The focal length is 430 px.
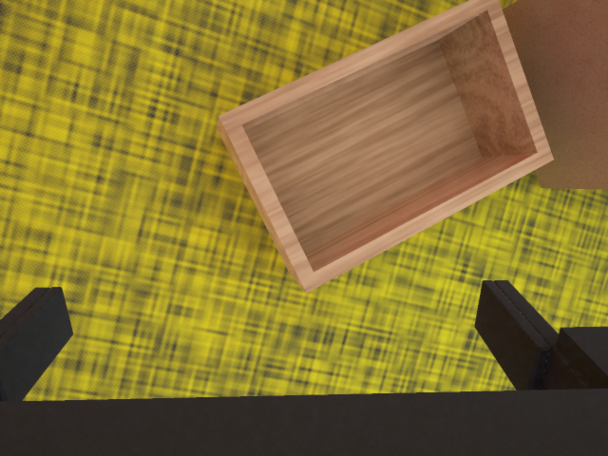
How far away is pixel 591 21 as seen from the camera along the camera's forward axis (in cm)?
19.8

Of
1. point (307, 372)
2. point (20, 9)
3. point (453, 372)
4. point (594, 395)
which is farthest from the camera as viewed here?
point (453, 372)

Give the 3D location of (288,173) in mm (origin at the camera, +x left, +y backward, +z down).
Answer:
(9, -243, -31)

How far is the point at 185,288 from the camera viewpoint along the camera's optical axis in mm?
241

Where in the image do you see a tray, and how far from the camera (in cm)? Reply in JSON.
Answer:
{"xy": [388, 141], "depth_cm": 25.3}

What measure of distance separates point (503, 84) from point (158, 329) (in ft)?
0.74

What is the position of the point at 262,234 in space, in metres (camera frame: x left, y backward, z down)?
(0.024, -0.247, 0.004)

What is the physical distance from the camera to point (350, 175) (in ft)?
0.82

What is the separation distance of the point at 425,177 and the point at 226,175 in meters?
0.12

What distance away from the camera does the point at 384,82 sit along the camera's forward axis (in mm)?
249

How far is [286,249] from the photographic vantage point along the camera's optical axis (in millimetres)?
199

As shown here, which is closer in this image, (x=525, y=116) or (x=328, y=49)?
(x=525, y=116)

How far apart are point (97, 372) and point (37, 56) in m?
0.17

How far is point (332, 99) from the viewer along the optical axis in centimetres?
24.4

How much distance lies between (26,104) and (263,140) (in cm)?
11.9

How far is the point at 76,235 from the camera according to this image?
0.23 meters

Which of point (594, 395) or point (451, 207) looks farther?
point (451, 207)

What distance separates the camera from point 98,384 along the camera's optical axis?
23.7cm
